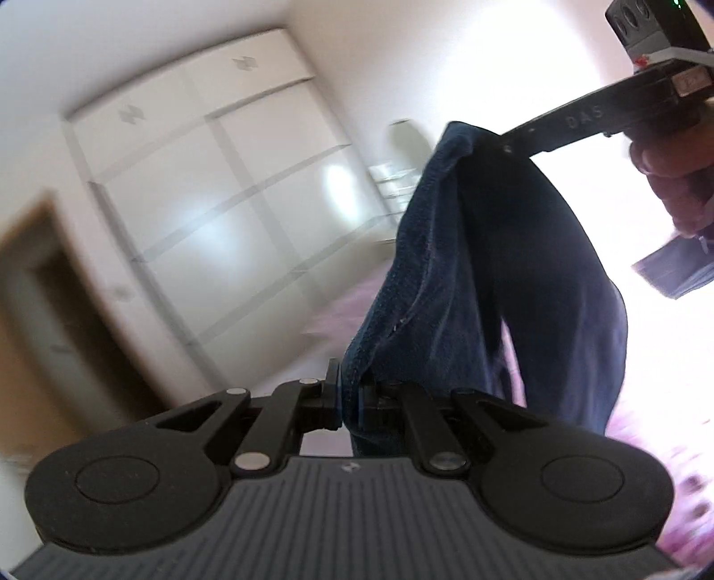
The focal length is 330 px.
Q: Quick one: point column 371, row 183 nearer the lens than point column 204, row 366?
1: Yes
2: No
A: 2
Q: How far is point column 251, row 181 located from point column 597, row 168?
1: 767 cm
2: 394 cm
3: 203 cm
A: 3
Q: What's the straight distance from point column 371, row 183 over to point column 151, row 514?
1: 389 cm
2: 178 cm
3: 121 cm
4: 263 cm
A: 4
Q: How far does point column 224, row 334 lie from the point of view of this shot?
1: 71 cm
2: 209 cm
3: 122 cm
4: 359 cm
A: 2
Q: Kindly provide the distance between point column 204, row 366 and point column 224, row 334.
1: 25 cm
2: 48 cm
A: 1
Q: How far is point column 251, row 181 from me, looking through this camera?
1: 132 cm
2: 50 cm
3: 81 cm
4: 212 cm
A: 4
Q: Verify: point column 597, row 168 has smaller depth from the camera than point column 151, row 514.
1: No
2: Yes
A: 1
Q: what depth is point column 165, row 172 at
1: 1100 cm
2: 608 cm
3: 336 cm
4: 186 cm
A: 4
